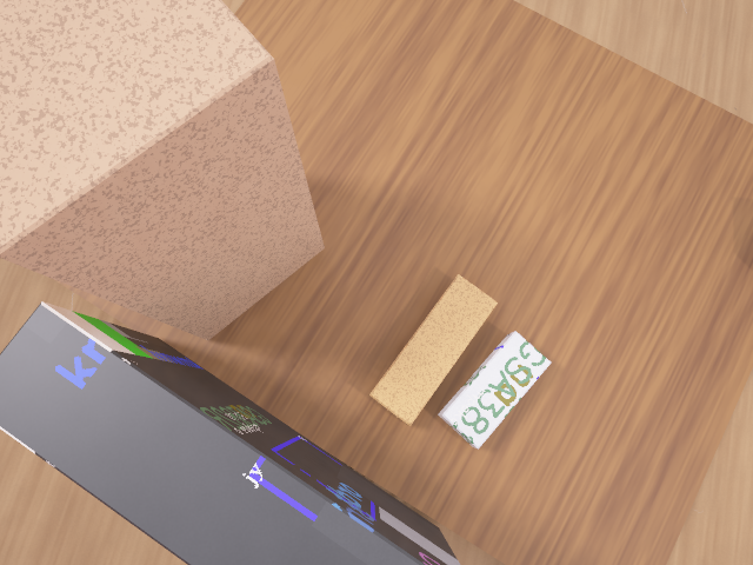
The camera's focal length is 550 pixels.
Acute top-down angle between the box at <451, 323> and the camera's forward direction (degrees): 32
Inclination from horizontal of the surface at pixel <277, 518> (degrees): 0
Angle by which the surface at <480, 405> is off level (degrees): 0
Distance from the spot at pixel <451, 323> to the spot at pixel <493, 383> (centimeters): 3.4
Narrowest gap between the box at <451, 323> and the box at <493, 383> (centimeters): 0.9
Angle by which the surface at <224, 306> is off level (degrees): 90
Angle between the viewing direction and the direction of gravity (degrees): 13
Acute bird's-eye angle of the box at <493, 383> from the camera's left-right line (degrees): 47
